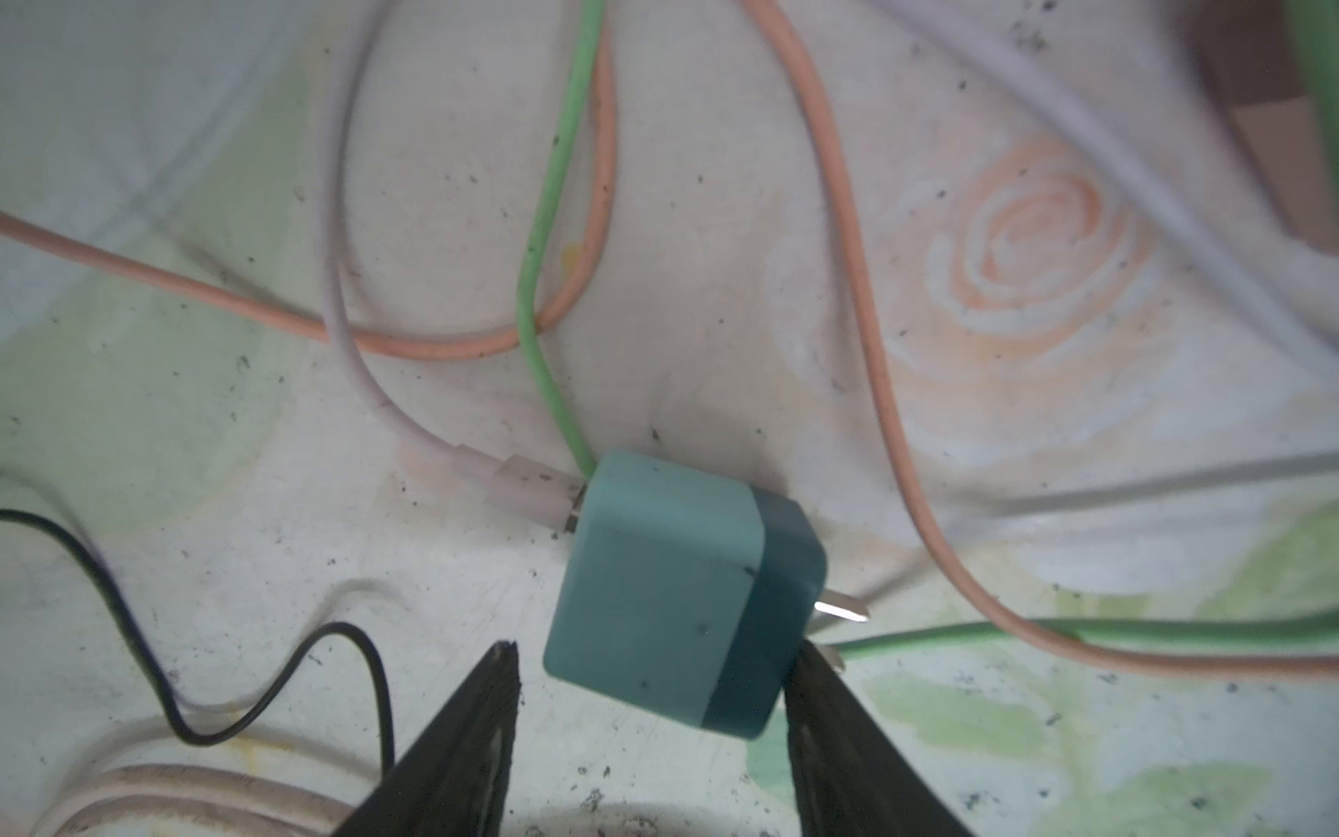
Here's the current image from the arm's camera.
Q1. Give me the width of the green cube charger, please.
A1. 0.043 m wide.

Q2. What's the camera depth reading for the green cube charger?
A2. Its depth is about 0.081 m.

